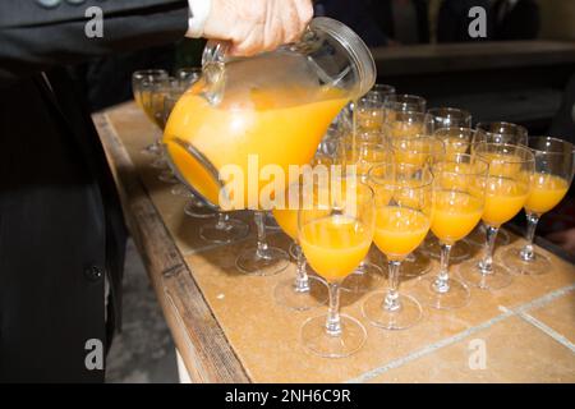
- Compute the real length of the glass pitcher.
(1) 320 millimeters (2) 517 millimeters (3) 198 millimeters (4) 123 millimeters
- 3
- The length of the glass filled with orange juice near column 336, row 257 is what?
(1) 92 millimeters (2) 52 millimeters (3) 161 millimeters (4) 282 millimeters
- 3
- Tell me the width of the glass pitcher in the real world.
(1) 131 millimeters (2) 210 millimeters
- 1
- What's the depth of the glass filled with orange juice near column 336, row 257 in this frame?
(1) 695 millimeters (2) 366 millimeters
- 1
